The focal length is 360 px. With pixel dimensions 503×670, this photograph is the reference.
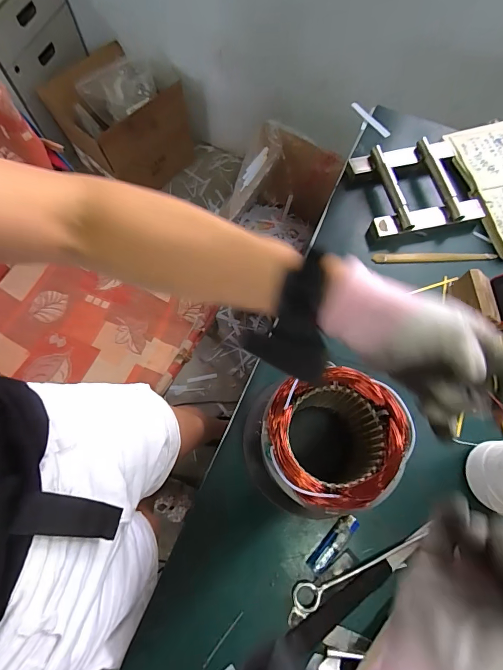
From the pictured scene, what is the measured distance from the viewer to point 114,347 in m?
0.78

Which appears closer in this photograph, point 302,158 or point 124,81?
point 302,158

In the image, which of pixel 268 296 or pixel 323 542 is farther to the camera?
pixel 323 542

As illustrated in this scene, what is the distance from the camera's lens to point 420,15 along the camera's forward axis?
3.330 ft

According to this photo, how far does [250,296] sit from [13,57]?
1412 mm

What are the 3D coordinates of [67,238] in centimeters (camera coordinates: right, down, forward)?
(-12.5, -6.6, 24.7)

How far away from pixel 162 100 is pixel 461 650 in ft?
4.71

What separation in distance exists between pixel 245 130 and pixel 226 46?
279 mm

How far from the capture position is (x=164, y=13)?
1.28 metres

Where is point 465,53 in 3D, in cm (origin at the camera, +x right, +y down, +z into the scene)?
(62.3, -81.9, 105.2)

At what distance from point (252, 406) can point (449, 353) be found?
0.35 meters

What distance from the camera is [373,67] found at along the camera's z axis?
118.1cm

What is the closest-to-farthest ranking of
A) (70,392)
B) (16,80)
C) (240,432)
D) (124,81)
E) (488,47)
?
(70,392) < (240,432) < (488,47) < (16,80) < (124,81)

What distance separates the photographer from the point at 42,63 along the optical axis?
4.011 feet

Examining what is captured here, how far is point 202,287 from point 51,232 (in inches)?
4.23

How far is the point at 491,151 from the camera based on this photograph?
68.2 cm

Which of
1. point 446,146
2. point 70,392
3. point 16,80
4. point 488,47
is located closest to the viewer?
point 70,392

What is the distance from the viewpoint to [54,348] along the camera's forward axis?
772 millimetres

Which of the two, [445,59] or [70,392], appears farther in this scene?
[445,59]

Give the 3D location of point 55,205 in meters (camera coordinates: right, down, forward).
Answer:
(-0.128, -0.085, 0.237)

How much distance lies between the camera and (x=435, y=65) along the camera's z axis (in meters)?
1.10

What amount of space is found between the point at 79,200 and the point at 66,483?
25.5 centimetres

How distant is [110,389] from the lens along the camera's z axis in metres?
0.58
